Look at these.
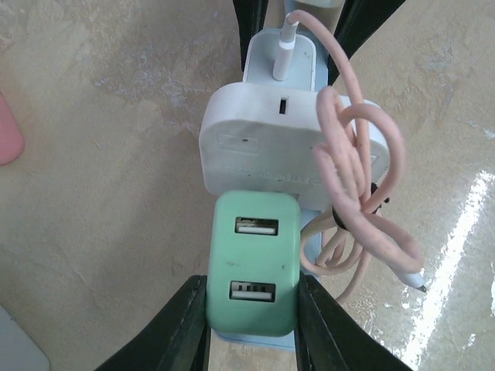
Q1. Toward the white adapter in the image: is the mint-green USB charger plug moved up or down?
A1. up

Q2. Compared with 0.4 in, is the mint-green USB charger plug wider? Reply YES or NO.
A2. YES

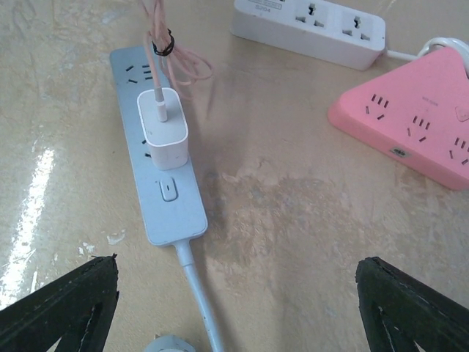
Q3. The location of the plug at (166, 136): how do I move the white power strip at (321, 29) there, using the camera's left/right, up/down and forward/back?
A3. 5.1 in left / 4.7 in down / 4.1 in back

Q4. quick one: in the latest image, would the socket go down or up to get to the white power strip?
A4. up

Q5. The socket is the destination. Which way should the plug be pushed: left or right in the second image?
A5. right

